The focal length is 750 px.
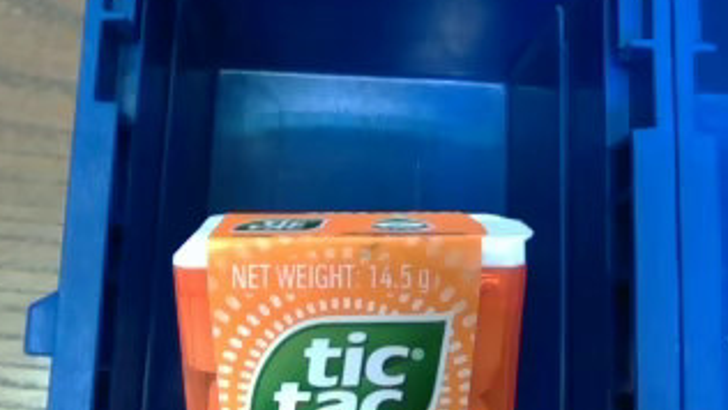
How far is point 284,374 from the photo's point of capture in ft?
0.264

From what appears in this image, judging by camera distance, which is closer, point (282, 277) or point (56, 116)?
point (282, 277)

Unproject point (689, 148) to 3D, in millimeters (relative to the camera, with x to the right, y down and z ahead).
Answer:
(53, -9, 124)

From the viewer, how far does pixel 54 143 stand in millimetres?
208

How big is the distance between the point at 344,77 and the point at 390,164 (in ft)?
0.091

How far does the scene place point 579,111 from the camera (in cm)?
15.2

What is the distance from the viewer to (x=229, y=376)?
0.080 meters

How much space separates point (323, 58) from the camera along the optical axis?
200mm

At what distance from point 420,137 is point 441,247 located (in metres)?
0.127

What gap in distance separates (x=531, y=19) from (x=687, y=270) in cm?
7.8

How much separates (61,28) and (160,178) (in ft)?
0.311

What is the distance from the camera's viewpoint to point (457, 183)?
8.03 inches

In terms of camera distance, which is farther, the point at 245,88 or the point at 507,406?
the point at 245,88

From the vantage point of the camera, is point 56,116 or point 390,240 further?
point 56,116

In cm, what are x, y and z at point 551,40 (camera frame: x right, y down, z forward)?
(4.2, -3.7, 17.2)

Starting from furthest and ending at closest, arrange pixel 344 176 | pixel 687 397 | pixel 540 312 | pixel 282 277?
pixel 344 176, pixel 540 312, pixel 687 397, pixel 282 277

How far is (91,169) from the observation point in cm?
11.8

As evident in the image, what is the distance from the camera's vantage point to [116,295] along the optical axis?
122 mm

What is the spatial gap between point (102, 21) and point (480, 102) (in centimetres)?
11.4

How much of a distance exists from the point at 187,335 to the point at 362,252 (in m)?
0.021

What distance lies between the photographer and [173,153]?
6.18 inches

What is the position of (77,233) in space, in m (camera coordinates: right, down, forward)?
(-0.045, 0.005, 0.116)

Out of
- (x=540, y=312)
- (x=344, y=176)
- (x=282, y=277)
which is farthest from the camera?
(x=344, y=176)
